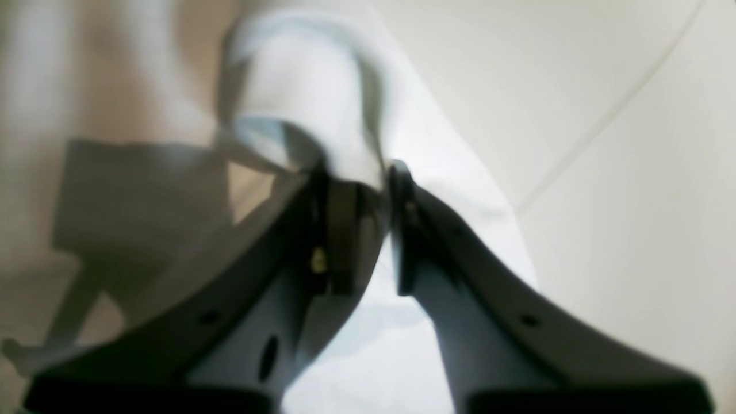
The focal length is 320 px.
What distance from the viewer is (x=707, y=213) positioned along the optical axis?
0.257 m

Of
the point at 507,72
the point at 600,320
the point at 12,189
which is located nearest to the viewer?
the point at 12,189

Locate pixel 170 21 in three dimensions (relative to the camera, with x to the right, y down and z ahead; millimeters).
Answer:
(-79, -74, 124)

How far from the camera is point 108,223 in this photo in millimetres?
123

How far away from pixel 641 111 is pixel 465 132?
139 millimetres

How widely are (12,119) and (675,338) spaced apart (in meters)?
0.468

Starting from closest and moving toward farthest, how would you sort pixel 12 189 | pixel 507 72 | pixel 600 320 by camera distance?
pixel 12 189 < pixel 507 72 < pixel 600 320

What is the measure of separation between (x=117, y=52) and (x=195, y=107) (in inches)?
1.48

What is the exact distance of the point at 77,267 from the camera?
0.415 feet

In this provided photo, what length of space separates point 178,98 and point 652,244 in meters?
0.328

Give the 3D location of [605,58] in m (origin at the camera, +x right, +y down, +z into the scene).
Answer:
(0.147, -0.093, 0.194)

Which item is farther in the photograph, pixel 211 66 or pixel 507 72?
pixel 507 72

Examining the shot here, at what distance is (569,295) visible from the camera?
0.747ft

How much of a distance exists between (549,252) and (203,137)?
21.6 cm

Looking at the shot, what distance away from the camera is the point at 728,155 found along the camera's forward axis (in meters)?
0.250

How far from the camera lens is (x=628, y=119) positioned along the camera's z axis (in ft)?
0.691

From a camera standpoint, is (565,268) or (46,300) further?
(565,268)

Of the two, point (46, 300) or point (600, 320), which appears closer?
point (46, 300)

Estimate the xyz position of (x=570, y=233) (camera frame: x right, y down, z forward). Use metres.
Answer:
(0.138, 0.018, 0.216)

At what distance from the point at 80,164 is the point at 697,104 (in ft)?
1.232

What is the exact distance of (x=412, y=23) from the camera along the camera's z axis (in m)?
0.156

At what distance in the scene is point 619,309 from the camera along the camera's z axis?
24.8 cm

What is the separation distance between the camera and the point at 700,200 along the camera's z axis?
9.90 inches
